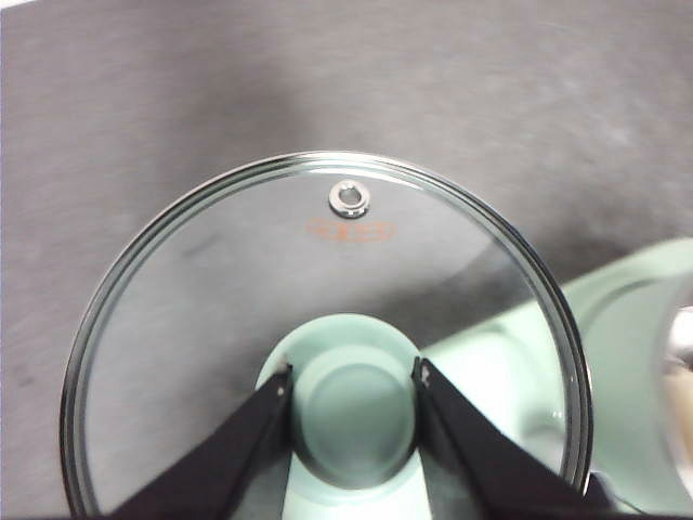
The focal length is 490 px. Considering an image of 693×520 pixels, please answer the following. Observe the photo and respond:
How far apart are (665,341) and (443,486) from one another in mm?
215

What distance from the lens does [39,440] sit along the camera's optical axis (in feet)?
1.065

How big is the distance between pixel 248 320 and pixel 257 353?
2.5cm

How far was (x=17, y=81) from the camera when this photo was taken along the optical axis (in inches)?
14.85

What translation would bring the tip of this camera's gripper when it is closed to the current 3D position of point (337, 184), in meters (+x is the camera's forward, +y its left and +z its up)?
(0.043, 0.007, 0.055)

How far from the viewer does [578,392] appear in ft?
0.501

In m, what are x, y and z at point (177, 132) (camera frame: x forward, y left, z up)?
(0.383, 0.138, 0.099)

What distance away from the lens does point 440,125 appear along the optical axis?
0.409m

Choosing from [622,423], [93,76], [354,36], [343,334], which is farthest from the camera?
[354,36]

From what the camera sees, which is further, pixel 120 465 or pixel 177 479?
pixel 120 465

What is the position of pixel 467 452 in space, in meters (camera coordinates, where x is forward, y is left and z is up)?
(0.081, -0.018, -0.031)

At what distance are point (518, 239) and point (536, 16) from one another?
37.0cm

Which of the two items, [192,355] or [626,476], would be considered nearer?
[626,476]

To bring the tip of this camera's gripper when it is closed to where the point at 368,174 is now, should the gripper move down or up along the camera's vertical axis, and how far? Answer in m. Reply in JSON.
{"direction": "up", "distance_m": 0.058}

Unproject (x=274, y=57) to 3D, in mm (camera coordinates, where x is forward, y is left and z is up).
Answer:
(406, 66, 167)

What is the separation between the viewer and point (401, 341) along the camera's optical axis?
11.7 centimetres

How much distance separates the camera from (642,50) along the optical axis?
1.471 feet

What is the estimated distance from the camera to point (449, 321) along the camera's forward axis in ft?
1.207

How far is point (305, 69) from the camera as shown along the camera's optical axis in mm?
407

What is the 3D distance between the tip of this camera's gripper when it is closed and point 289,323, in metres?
0.235

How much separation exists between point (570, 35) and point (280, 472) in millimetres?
469

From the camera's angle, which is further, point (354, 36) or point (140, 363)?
point (354, 36)

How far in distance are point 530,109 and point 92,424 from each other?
0.414 metres

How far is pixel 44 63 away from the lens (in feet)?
1.257

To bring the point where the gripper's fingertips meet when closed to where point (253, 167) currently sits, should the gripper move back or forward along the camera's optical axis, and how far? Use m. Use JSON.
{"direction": "forward", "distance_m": 0.031}

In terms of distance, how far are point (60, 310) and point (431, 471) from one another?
12.89 inches

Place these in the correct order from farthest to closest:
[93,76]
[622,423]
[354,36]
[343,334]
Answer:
[354,36] > [93,76] > [622,423] > [343,334]
